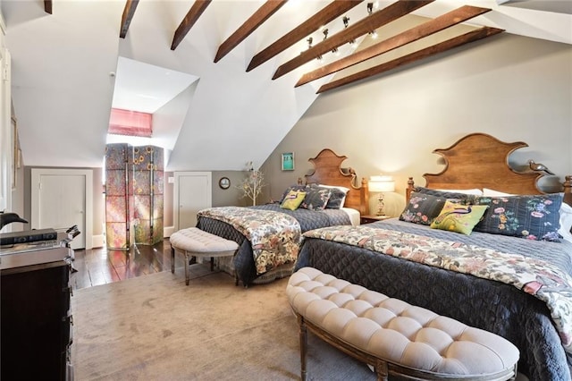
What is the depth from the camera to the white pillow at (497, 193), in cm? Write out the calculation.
Edge pixels: (482, 191), (514, 194)
True size across the view ~ 33.8 cm
Apparent size = sqrt((514 - 482)**2 + (194 - 191)**2) = 32 px
Focal length ~ 280 px
Distance = focal length * true size / apparent size = 280 * 33.8 / 32 = 295.8 cm
